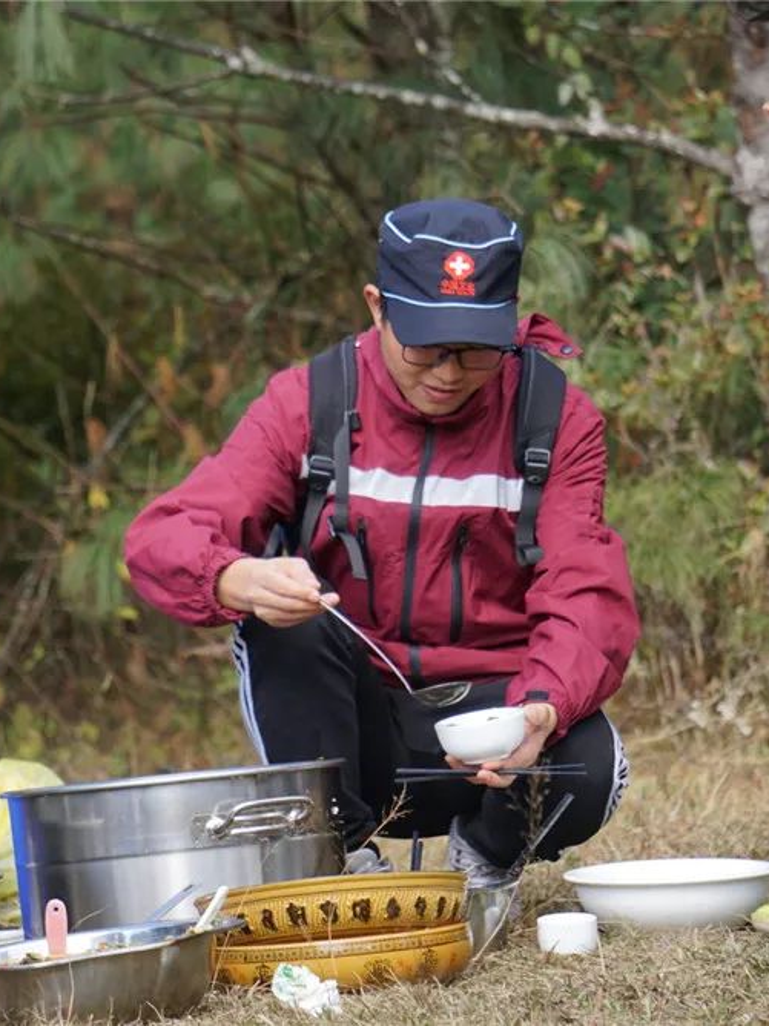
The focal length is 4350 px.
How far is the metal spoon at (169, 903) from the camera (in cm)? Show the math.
Edge pixels: (149, 922), (194, 884)
Real span across the view: about 8.6 cm
Apparent span = sqrt((194 - 149)^2 + (922 - 884)^2) = 59 px
Depth = focal length * real span / apparent span = 4350 * 8.6 / 59 = 634.1 cm
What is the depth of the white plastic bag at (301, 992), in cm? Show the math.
Edge pixels: (271, 978), (341, 1003)
Real span across the view: about 10.1 cm
Apparent span = sqrt((341 - 271)^2 + (1003 - 978)^2) = 74 px
Depth = focal length * real span / apparent span = 4350 * 10.1 / 74 = 593.7 cm
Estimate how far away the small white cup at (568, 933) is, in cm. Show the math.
Edge pixels: (536, 933), (600, 933)
Real span across the view: about 9.3 cm
Apparent span = 600 - 536 = 64 px
Depth = focal length * real span / apparent span = 4350 * 9.3 / 64 = 632.1 cm
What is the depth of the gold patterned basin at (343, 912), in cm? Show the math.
Edge pixels: (221, 915), (468, 888)
Real span across the view: about 35.0 cm
Apparent span = sqrt((468 - 221)^2 + (915 - 888)^2) = 248 px
Depth = focal length * real span / apparent span = 4350 * 35.0 / 248 = 613.9 cm
